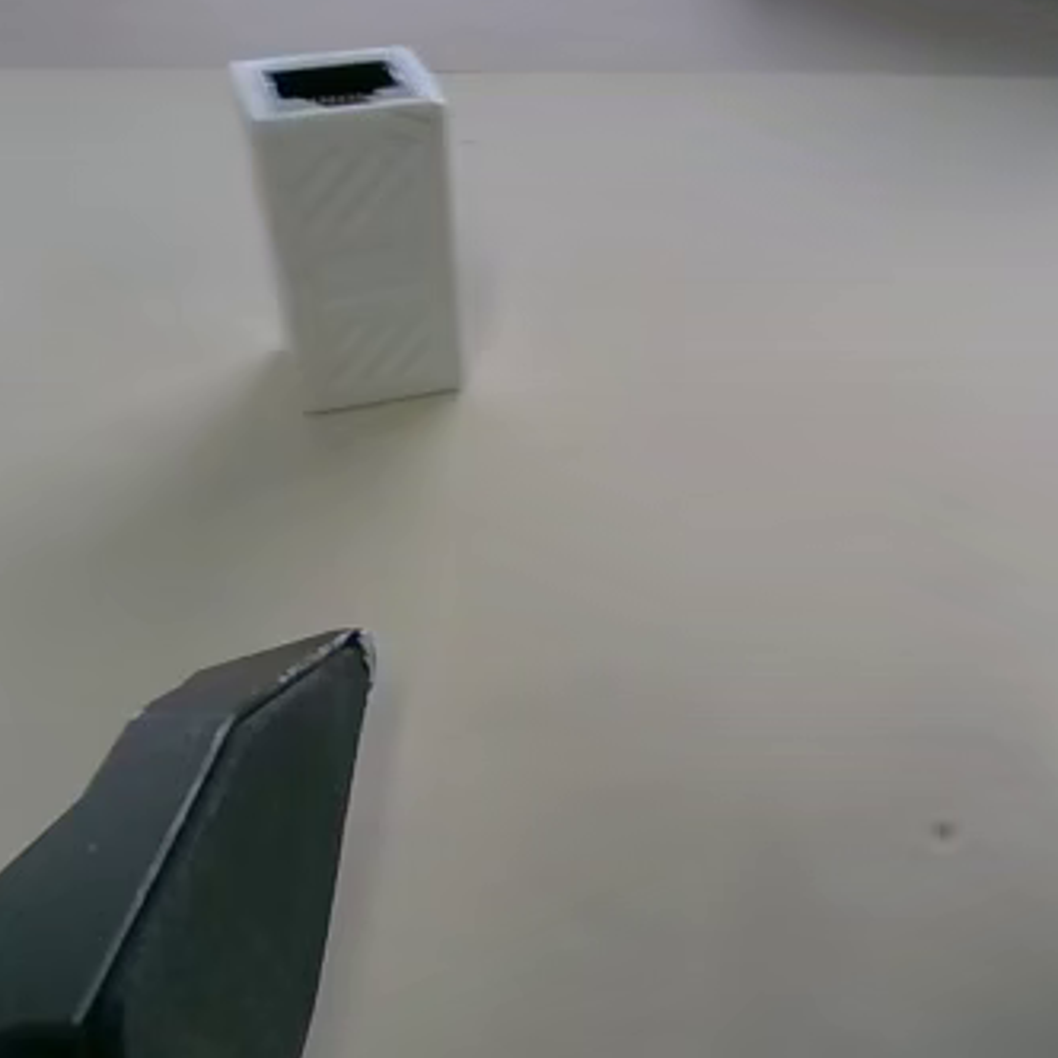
2 inches: is the tiny white rectangular plastic coupler wider than that? Answer: no
please estimate depth for the tiny white rectangular plastic coupler
Roughly is fine. Reply in plain English. Answer: The depth of the tiny white rectangular plastic coupler is 5 inches.
